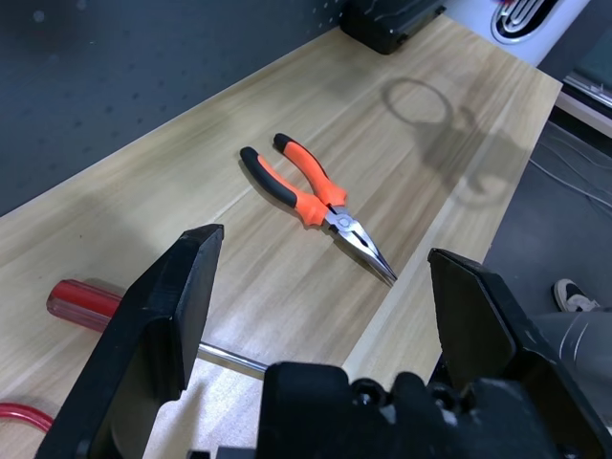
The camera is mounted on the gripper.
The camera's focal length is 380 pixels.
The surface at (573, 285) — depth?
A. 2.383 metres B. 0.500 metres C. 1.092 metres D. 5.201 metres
C
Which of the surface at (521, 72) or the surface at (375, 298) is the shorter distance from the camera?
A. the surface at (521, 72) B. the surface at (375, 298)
B
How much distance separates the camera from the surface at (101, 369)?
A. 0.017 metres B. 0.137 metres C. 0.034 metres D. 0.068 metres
D
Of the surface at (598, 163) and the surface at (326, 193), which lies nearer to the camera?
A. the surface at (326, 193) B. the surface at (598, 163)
A
